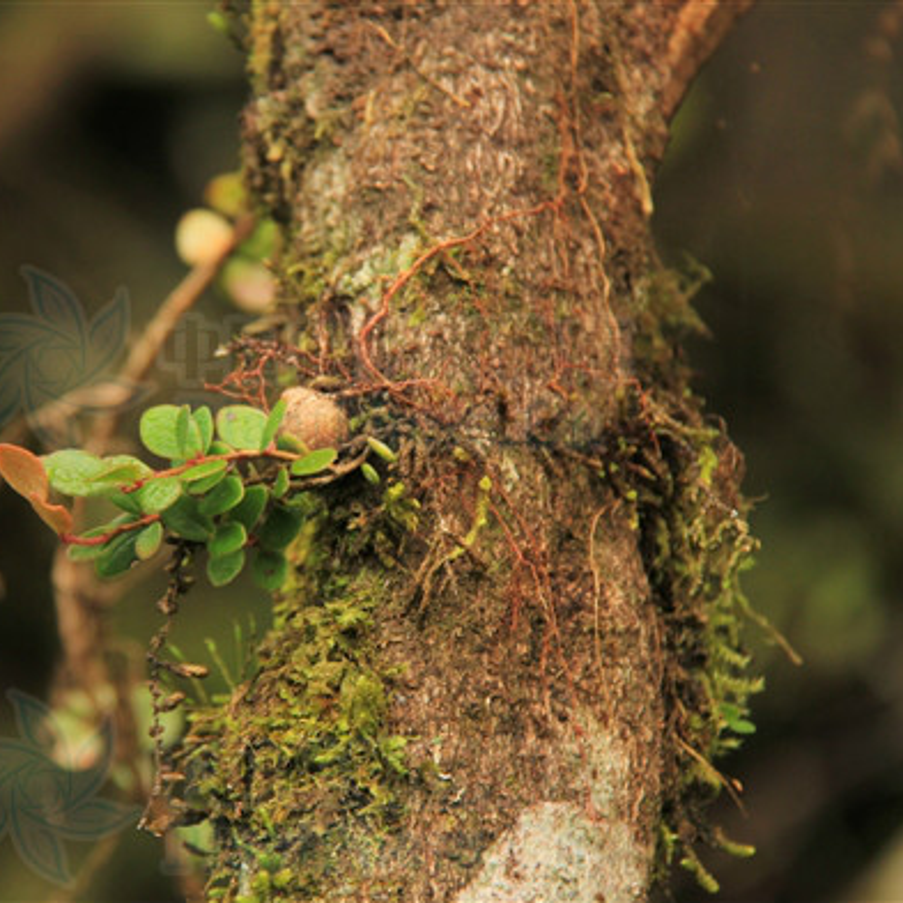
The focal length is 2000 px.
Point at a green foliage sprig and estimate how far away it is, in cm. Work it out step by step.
Pixel: (182, 495)
Edges: (12, 488), (334, 462)
Apparent span = √((334 - 12)² + (488 - 462)²) = 323 px
True span ≈ 6.0 cm
Depth = focal length · true span / apparent span = 2000 · 6.0 / 323 = 37.2 cm
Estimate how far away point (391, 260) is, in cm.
39.5
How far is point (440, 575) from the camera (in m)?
0.379
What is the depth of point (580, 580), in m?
0.385
